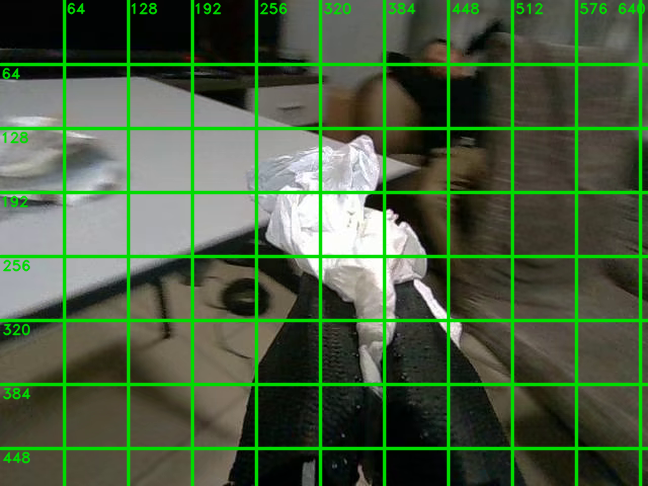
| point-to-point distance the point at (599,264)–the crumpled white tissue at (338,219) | 99.3cm |
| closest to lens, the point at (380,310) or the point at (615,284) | The point at (380,310) |
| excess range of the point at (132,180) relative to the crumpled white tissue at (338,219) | 30.7cm |
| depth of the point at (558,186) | 81.2cm |
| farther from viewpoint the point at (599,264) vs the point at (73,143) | The point at (599,264) |
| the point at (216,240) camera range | 32.2cm |
